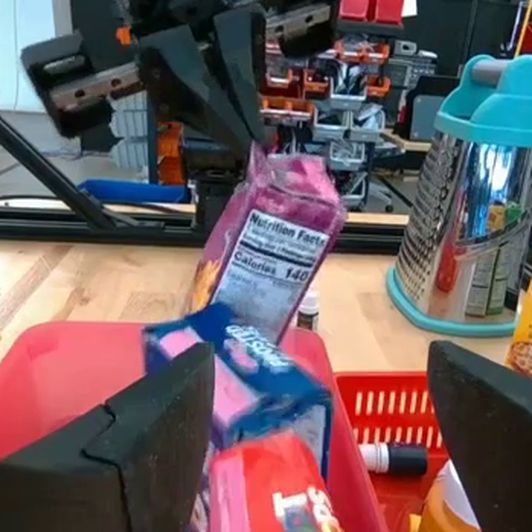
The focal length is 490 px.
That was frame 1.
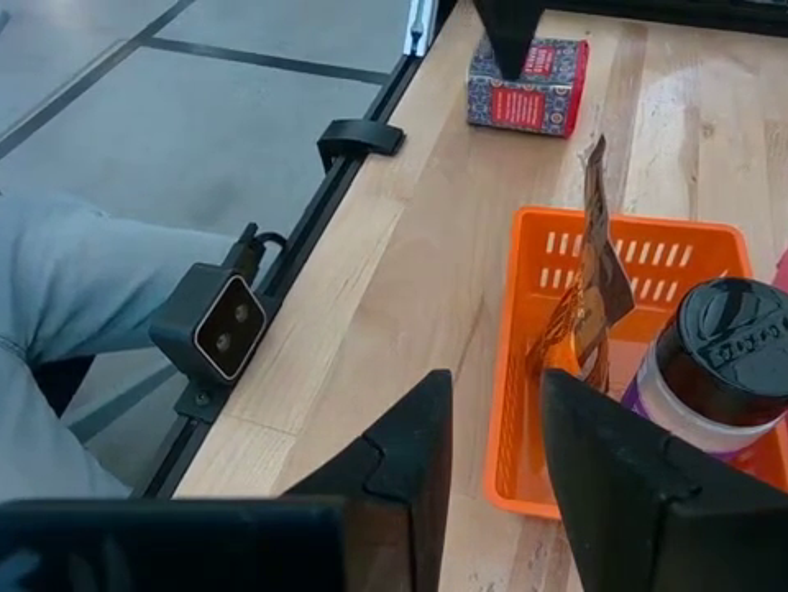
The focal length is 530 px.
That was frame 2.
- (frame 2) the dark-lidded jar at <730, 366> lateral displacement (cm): 7.1 right
